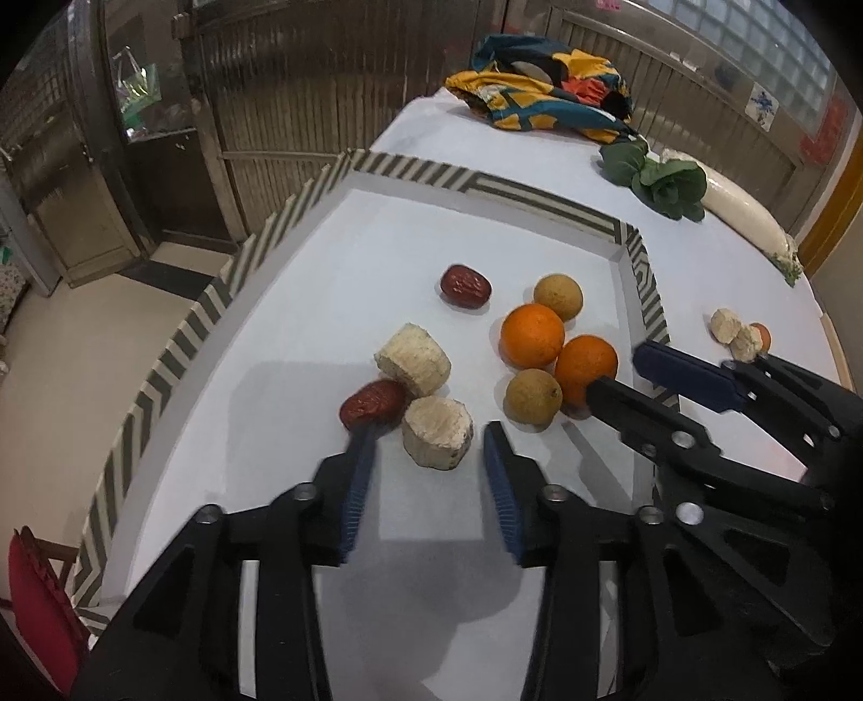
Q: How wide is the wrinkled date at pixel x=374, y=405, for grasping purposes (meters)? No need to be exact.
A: Roughly 0.02 meters.
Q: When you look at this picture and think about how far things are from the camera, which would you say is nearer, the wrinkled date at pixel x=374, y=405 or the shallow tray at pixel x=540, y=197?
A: The wrinkled date, it seems.
